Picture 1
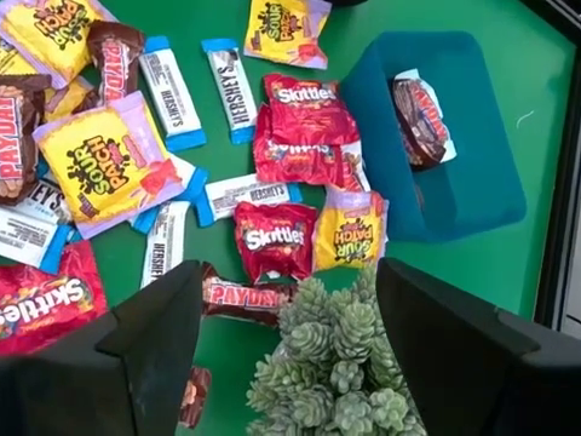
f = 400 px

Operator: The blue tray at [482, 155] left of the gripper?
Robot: No.
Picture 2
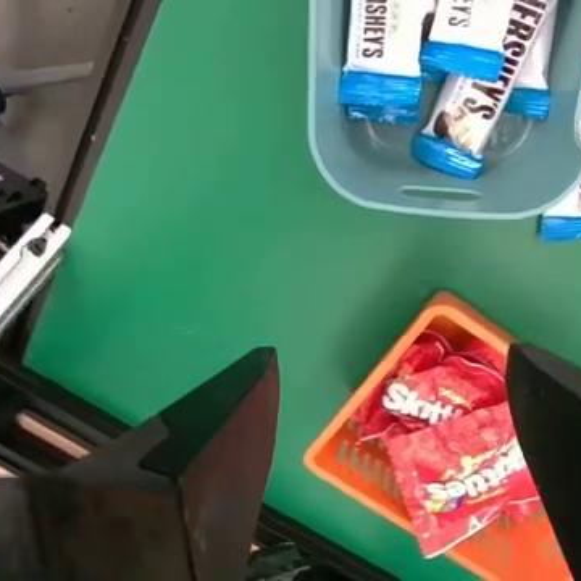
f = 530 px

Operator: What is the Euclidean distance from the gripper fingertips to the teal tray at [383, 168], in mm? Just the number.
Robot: 148
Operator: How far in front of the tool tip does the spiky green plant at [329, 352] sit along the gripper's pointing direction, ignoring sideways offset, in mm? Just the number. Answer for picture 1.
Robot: 92
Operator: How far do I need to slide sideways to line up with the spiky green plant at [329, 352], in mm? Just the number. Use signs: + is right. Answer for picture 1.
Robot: +37
